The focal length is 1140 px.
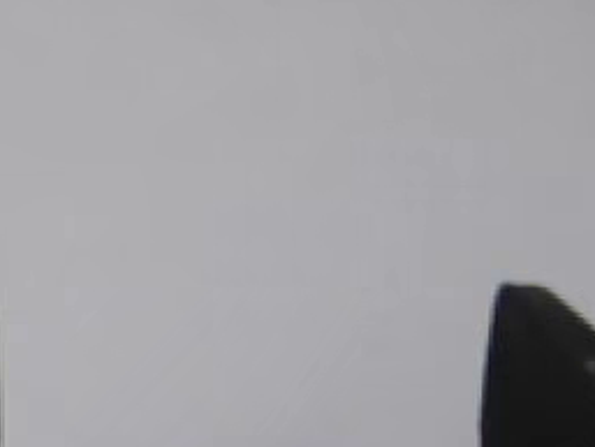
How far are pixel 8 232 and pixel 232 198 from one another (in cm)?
7.7

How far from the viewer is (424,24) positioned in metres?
0.444

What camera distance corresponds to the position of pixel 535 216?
0.407 metres

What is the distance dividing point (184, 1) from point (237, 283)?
0.122 m

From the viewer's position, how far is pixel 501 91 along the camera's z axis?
1.416 feet

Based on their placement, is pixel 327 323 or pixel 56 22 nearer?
pixel 327 323

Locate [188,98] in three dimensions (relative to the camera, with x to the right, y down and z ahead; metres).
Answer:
(-0.040, -0.045, 0.413)

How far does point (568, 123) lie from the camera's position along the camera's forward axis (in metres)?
0.428

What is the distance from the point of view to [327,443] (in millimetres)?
357

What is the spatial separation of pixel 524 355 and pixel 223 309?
26.8 cm

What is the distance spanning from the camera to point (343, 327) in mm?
376

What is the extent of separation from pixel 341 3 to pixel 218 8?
0.049m

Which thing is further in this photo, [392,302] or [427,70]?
[427,70]

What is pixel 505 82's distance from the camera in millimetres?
435

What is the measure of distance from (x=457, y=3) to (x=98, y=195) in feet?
0.543

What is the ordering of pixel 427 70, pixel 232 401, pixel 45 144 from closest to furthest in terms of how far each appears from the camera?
pixel 232 401 → pixel 45 144 → pixel 427 70

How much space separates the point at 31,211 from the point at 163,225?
0.147 ft

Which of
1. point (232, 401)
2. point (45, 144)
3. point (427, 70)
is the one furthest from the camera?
point (427, 70)

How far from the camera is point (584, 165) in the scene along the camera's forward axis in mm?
420

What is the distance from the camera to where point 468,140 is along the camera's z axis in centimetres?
41.9

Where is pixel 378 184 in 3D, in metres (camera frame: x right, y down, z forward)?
(0.028, -0.014, 0.405)

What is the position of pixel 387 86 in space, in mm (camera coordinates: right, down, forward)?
(34, -51, 426)

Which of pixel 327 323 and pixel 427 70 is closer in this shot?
pixel 327 323
